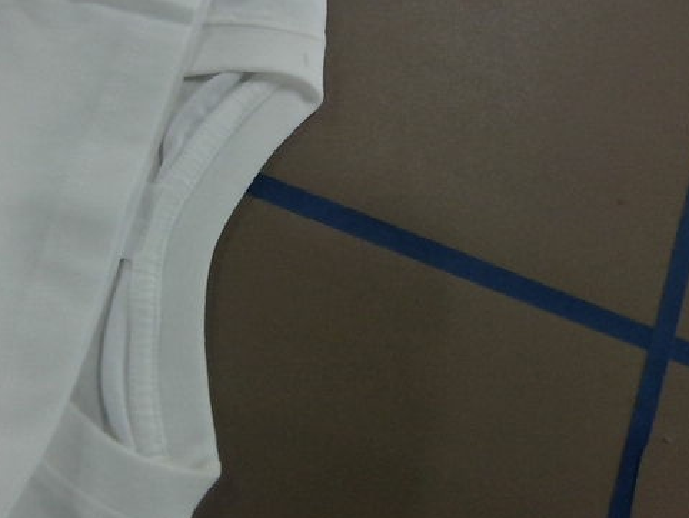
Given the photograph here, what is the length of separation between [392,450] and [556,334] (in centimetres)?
8.2

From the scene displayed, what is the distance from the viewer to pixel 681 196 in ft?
0.96

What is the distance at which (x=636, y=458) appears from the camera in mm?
273

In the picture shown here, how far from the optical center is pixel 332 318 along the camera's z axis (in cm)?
25.5

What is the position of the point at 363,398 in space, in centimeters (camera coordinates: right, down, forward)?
(0.7, 5.3, 25.4)

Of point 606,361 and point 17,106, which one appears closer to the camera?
point 17,106

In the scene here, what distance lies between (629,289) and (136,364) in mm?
201

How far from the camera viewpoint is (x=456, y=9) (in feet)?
0.92

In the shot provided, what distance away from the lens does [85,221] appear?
0.24 m

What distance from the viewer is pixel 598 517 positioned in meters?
0.27

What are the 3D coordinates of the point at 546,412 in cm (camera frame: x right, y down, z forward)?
(8.0, 6.1, 26.8)

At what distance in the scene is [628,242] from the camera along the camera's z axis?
284 mm

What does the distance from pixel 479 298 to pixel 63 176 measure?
0.17 metres

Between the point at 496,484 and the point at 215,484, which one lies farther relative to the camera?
the point at 496,484

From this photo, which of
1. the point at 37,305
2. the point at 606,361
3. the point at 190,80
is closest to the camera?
the point at 37,305

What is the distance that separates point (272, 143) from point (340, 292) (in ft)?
0.21

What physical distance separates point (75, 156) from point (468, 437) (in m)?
0.18

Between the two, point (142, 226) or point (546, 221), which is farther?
point (546, 221)

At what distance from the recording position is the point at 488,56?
0.924 ft

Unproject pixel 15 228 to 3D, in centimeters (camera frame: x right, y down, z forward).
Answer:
(-11.7, -1.1, 23.2)

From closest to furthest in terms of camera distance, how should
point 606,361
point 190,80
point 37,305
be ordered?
point 37,305
point 190,80
point 606,361

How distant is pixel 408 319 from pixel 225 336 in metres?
0.07

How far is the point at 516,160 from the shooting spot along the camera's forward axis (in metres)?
0.28
